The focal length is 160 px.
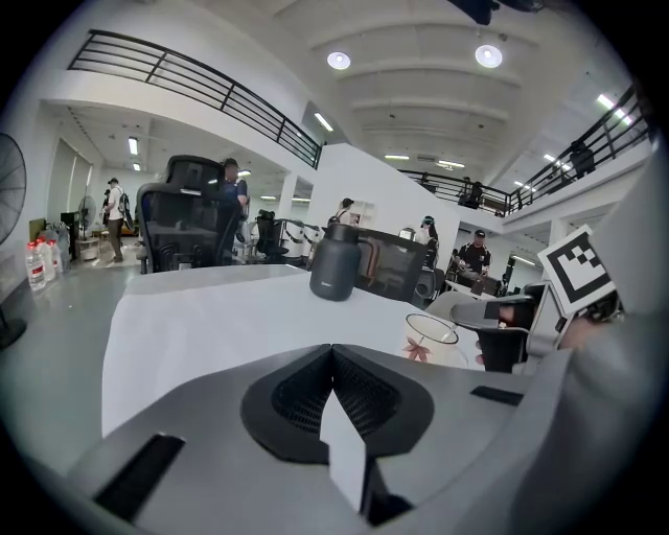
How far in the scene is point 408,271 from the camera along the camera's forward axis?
22.62 inches

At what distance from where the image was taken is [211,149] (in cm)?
254.1

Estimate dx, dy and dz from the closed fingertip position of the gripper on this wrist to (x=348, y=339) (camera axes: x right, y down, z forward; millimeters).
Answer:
(24, 80, 172)

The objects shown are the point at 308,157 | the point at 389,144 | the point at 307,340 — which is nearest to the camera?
the point at 307,340

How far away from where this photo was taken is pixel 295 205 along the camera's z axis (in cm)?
636.1

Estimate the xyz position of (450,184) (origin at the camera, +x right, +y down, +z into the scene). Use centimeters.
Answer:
(362.7, -258.1, 381.5)

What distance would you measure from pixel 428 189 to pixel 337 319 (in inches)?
223.02

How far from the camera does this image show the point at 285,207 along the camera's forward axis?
3.85 m

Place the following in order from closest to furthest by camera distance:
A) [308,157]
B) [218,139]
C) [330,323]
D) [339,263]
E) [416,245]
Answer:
[330,323] < [339,263] < [416,245] < [218,139] < [308,157]

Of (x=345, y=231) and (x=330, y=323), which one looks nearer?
(x=330, y=323)

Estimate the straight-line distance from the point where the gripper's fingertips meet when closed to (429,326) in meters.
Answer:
0.17

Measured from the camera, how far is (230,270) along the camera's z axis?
49.7 cm

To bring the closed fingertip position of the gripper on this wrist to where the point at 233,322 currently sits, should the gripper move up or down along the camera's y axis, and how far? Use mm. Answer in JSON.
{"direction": "down", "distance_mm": 44}

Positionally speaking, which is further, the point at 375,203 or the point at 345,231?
the point at 375,203

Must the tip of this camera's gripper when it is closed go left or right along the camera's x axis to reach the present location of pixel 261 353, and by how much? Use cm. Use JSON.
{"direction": "left", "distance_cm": 10.9}

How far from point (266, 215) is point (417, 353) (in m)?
3.28

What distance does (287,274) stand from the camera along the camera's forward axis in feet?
1.97

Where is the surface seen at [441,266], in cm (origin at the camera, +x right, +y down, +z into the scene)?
(239.0, -3.2, 301.5)

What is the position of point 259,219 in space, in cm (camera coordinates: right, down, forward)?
(-136.6, -92.7, 278.0)

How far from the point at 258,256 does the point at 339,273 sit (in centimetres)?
337.8

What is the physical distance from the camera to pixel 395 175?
327.2cm

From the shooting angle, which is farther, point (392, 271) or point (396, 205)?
point (396, 205)

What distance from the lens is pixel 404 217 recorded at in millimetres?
3292

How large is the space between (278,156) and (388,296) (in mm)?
4009

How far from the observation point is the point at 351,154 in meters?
3.69

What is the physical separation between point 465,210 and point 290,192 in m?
4.83

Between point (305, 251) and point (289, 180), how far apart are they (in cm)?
191.7
